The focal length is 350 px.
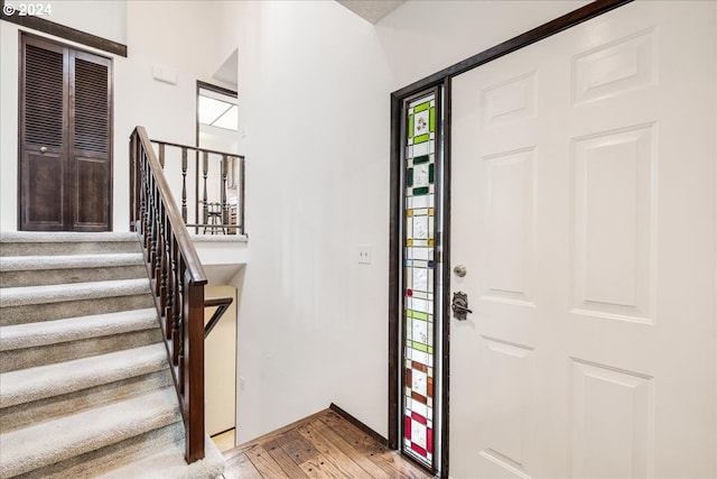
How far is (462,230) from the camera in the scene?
1584 mm

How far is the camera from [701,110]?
1002 millimetres

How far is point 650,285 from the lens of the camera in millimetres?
1089

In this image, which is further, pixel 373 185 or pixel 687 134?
pixel 373 185

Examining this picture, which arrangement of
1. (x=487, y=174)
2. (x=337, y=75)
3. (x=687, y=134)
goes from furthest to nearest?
(x=337, y=75), (x=487, y=174), (x=687, y=134)

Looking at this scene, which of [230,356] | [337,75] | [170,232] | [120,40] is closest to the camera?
[170,232]

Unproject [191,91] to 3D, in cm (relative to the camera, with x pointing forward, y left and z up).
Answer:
(425, 204, 180)

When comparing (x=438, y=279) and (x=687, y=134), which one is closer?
(x=687, y=134)

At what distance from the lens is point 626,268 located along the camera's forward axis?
1.13 meters

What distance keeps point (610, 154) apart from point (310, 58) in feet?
6.89

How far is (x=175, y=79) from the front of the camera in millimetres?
4121

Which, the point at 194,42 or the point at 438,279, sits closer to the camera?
the point at 438,279

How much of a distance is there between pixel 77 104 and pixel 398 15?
141 inches

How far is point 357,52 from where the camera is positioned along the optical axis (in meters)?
2.12

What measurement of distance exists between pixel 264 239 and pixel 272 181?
534mm

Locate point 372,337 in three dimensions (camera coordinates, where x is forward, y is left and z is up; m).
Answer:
(2.03, -0.08, -0.56)

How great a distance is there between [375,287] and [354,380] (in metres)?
0.62

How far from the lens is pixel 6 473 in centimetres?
128

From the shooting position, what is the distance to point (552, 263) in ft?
4.26

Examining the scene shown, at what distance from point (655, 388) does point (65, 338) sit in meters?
2.48

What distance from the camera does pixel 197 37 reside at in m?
4.28

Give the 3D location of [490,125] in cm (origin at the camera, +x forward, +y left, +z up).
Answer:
(148, -56, 48)

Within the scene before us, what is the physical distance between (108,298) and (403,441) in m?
1.89
